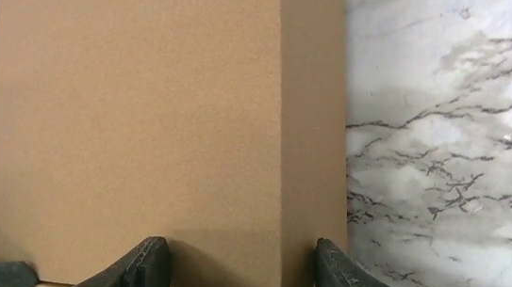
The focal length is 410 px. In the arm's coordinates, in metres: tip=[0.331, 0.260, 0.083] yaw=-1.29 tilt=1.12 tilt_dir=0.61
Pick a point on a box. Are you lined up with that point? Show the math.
Box: pixel (170, 122)
Where the gripper would land if it went straight down: (239, 247)
Offset right in the image ≈ -0.018 m
Offset up in the image ≈ 0.046 m
Image right, in the arm's axes = (cos(yaw), sin(yaw)) = (cos(-1.29), sin(-1.29)) = (0.277, -0.961)
Image up, in the arm's axes = (-sin(yaw), cos(yaw)) = (0.961, 0.277)
Move = offset right × image right + offset up × image up = -0.018 × (0.277, -0.961) + 0.046 × (0.961, 0.277) = (0.039, 0.030) m
New position = tip + move = (0.331, 0.260) + (0.039, 0.030) = (0.370, 0.290) m
Distance to move = √(0.039² + 0.030²) = 0.049 m
Lined up (within 0.02 m)? 0.049 ≥ 0.02, so no
